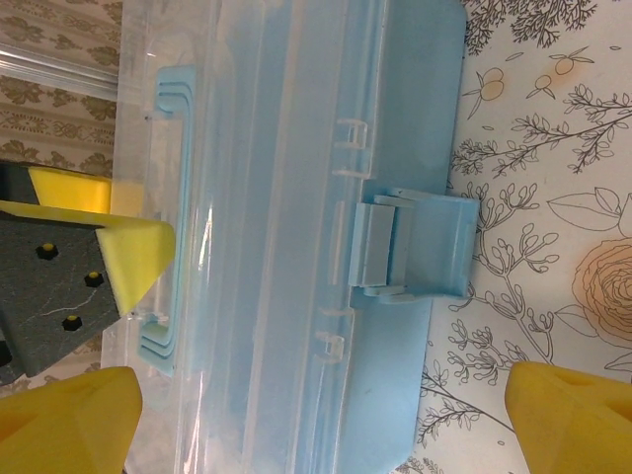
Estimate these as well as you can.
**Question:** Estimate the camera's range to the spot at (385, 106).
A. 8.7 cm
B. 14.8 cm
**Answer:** B.

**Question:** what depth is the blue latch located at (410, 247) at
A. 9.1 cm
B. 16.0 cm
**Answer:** B.

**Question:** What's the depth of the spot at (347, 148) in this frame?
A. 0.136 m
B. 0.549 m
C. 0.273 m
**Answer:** A.

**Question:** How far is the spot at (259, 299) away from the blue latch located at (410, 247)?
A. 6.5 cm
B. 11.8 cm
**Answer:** A.

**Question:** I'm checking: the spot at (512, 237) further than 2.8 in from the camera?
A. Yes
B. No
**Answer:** A.

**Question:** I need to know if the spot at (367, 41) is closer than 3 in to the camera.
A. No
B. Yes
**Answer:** A.

